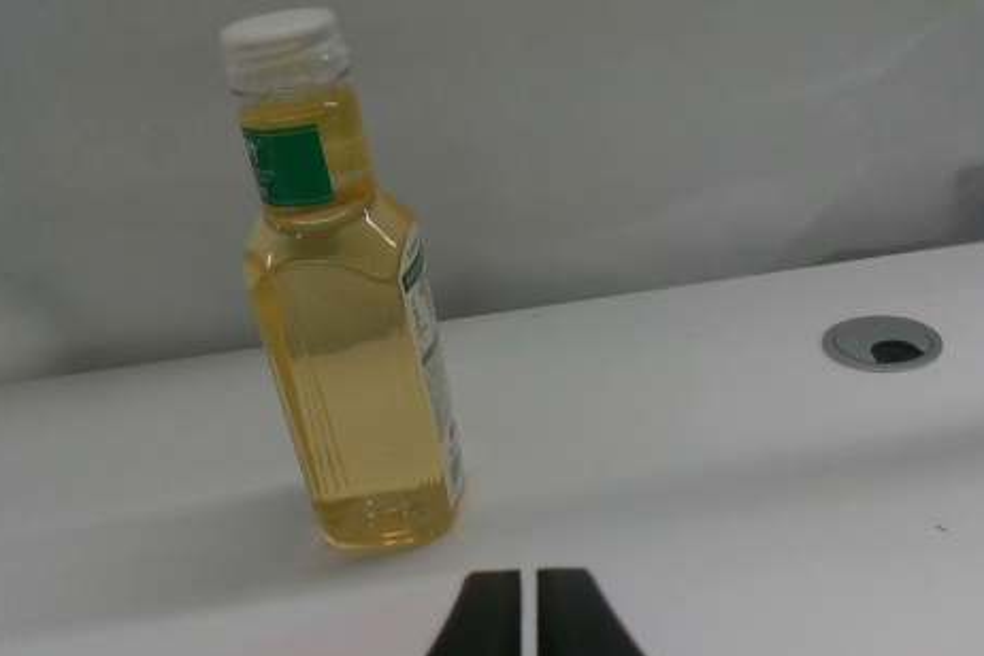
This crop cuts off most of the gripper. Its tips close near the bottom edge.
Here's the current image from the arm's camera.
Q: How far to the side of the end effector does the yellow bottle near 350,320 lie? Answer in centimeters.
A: left: 5.7 centimeters
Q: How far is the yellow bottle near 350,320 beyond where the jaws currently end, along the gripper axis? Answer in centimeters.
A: 21.6 centimeters
